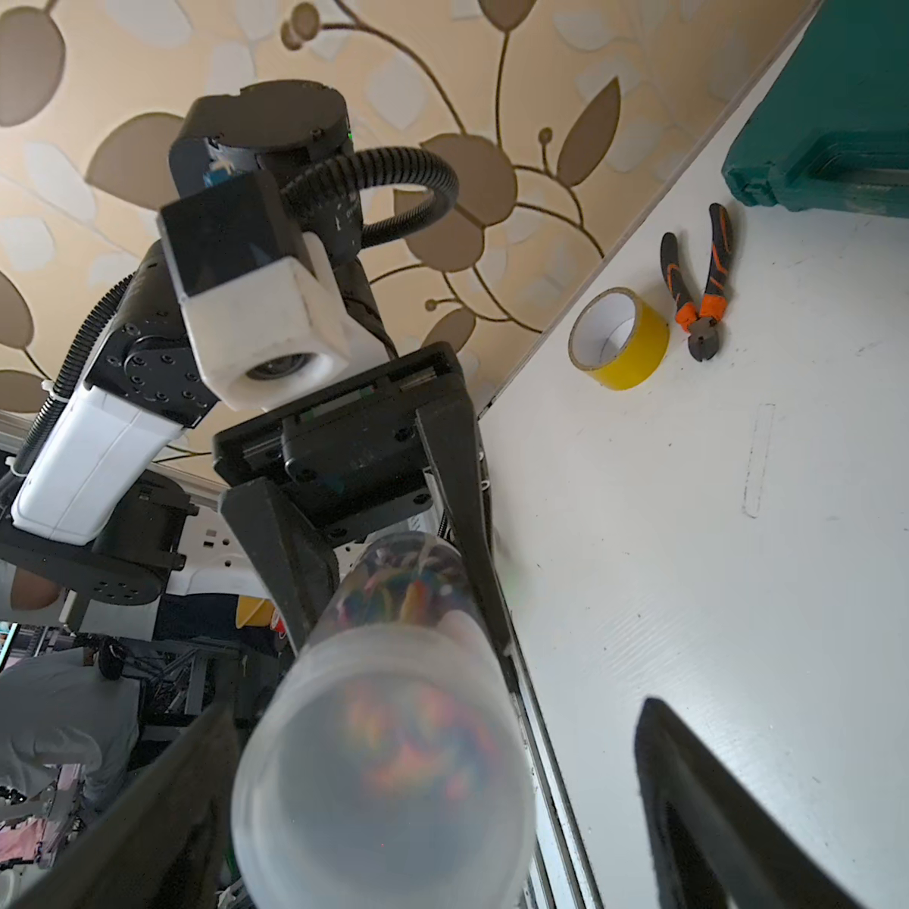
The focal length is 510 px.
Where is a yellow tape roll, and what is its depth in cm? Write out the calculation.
Position in the image: (634, 323)
Edge pixels: (582, 310), (653, 371)
Apparent size = sqrt((653 - 582)^2 + (371 - 310)^2) = 94 px
Actual size ≈ 10.1 cm
Distance from the camera = focal length * actual size / apparent size = 510 * 10.1 / 94 = 54.8 cm
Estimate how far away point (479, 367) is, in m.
0.771
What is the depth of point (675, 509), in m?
0.448
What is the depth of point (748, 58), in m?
0.573
